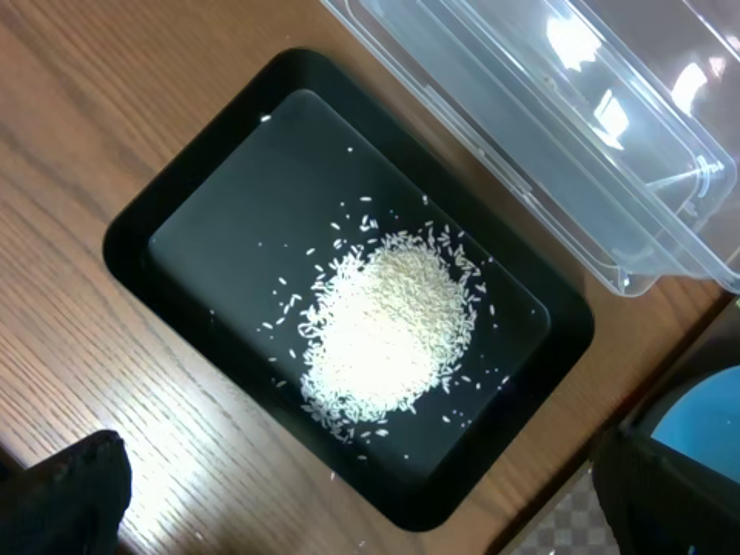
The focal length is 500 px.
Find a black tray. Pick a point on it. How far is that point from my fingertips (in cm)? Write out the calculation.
Where the fingertips would meet: pixel (353, 456), depth ≈ 9.5 cm
Black tray: pixel (304, 148), depth ≈ 34.8 cm
Forward = object depth − fingertip depth = 34.8 − 9.5 = 25.3 cm
Right of the fingertips ≈ -3.7 cm
Down from the fingertips ≈ -12.4 cm
Straight-line distance = √(forward² + right² + down²) = √(25.3² + (-3.7)² + (-12.4)²) = 28.4 cm
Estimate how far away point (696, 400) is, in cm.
35.1
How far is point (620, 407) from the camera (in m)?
0.365
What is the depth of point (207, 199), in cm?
34.1
